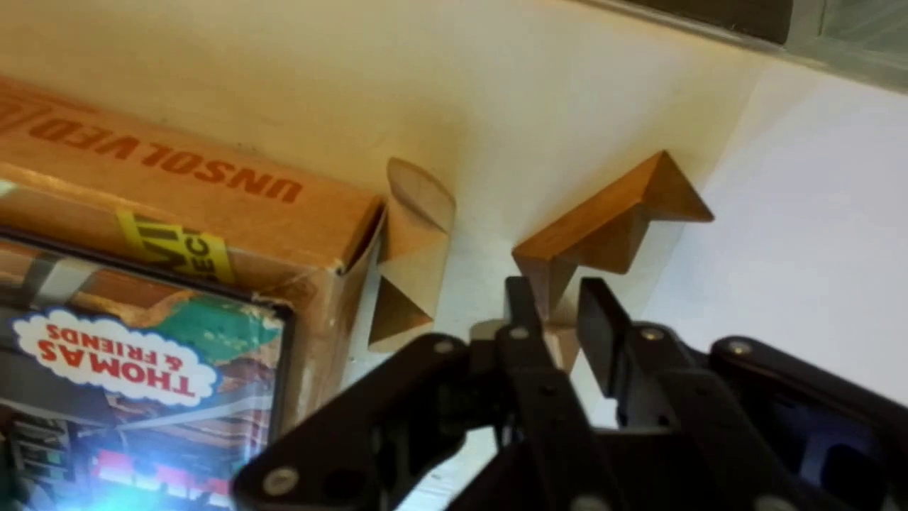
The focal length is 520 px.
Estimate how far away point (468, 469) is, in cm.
26.1
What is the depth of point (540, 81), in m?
0.162
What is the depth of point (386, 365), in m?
0.113
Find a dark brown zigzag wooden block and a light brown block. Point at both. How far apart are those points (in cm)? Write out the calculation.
Dark brown zigzag wooden block: pixel (604, 219), depth: about 17.2 cm
Light brown block: pixel (418, 248), depth: about 17.0 cm
Gap in the image plane: about 6.2 cm
Depth gap = 17.2 - 17.0 = 0.2 cm
Distance = sqrt(gap in the image plane^2 + depth gap^2) = sqrt(6.2^2 + 0.2^2) = 6.2 cm
